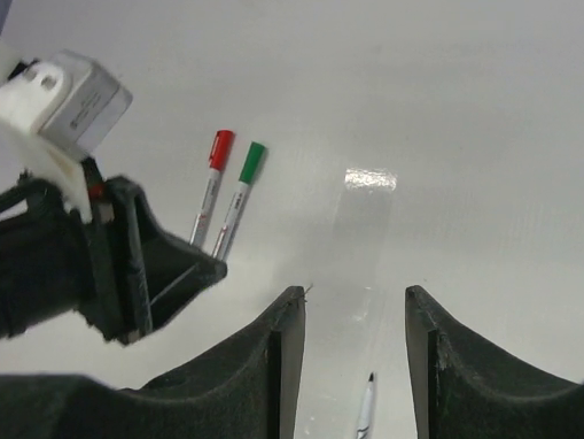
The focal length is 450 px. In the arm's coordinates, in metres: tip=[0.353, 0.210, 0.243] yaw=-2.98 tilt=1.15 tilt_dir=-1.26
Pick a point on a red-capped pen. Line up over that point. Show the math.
Red-capped pen: pixel (224, 138)
Where the gripper would land: (446, 330)
Offset right in the picture ≈ -0.204 m
Offset up in the picture ≈ 0.188 m
Picture right, in the arm's axes = (cos(yaw), sin(yaw)) = (cos(-2.98), sin(-2.98)) = (-0.987, -0.161)
Picture up, in the arm's axes = (-sin(yaw), cos(yaw)) = (0.161, -0.987)
Move = offset right · picture right + offset up · picture up = -0.204 · (-0.987, -0.161) + 0.188 · (0.161, -0.987) = (0.232, -0.153) m
Goal = tip + move = (0.353, 0.210) + (0.232, -0.153) = (0.585, 0.057) m
Length of the move = √(0.232² + (-0.153)²) = 0.278 m
Lined up before the move (within 0.02 m)? 0.278 ≥ 0.02, so no
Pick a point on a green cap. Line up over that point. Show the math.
Green cap: pixel (256, 149)
Where the gripper would land: (446, 330)
Offset right in the picture ≈ -0.169 m
Offset up in the picture ≈ 0.171 m
Picture right, in the arm's axes = (cos(yaw), sin(yaw)) = (cos(-2.98), sin(-2.98)) = (-0.987, -0.161)
Picture up, in the arm's axes = (-sin(yaw), cos(yaw)) = (0.161, -0.987)
Move = offset right · picture right + offset up · picture up = -0.169 · (-0.987, -0.161) + 0.171 · (0.161, -0.987) = (0.194, -0.142) m
Goal = tip + move = (0.353, 0.210) + (0.194, -0.142) = (0.547, 0.068) m
Length of the move = √(0.194² + (-0.142)²) = 0.240 m
Lined up before the move (within 0.02 m)? 0.240 ≥ 0.02, so no
